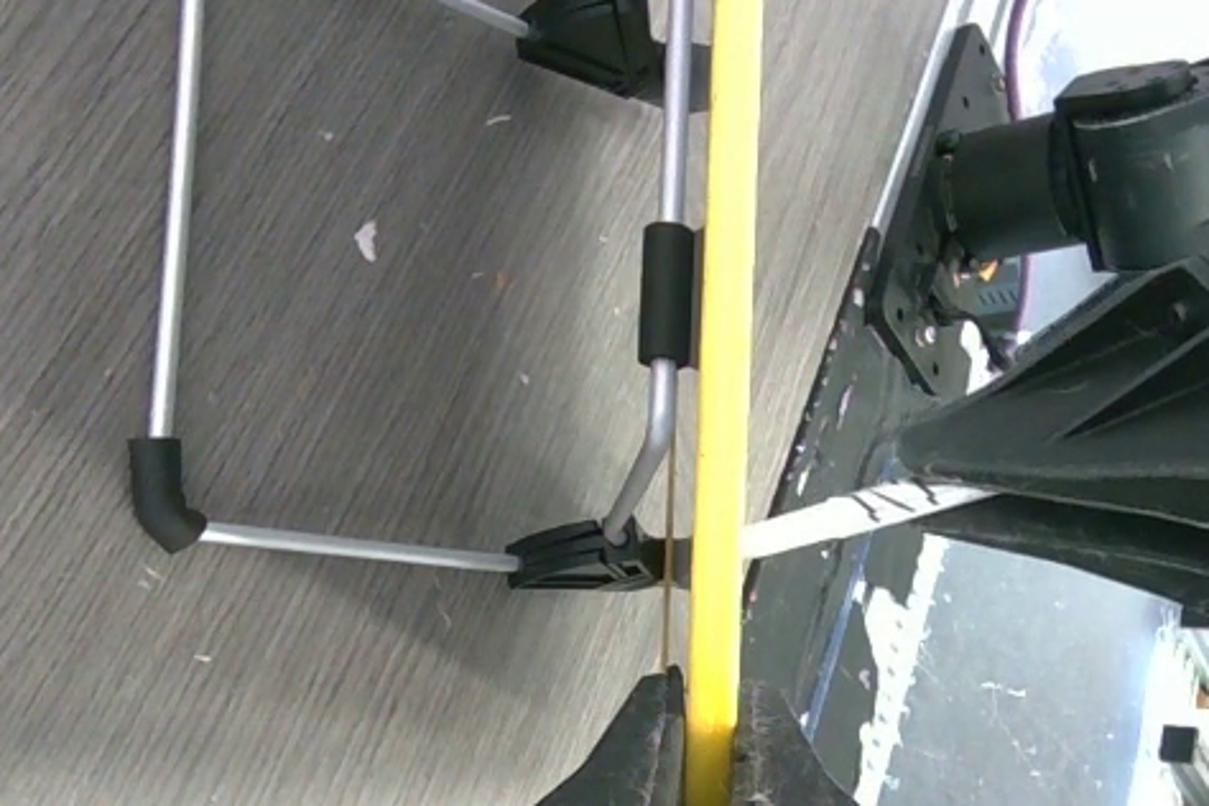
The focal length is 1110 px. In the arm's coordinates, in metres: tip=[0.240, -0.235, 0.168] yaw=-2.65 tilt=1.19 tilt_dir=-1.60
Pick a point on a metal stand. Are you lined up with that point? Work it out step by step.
Metal stand: pixel (577, 36)
Where the gripper would land if lowered vertically: (165, 673)
Gap right in the picture ≈ 0.103 m
Gap up in the picture ≈ 0.184 m
Picture right, in the arm's axes = (cos(yaw), sin(yaw)) = (cos(-2.65), sin(-2.65)) = (-0.882, -0.472)
Picture up, in the arm's axes = (-sin(yaw), cos(yaw)) = (0.472, -0.882)
Move = gap right × picture right + gap up × picture up = 0.103 × (-0.882, -0.472) + 0.184 × (0.472, -0.882) = (-0.004, -0.211) m
Goal = tip + move = (0.240, -0.235) + (-0.004, -0.211) = (0.236, -0.446) m
Length of the move = √((-0.004)² + (-0.211)²) = 0.211 m
Lined up (within 0.02 m)? 0.211 ≥ 0.02, so no
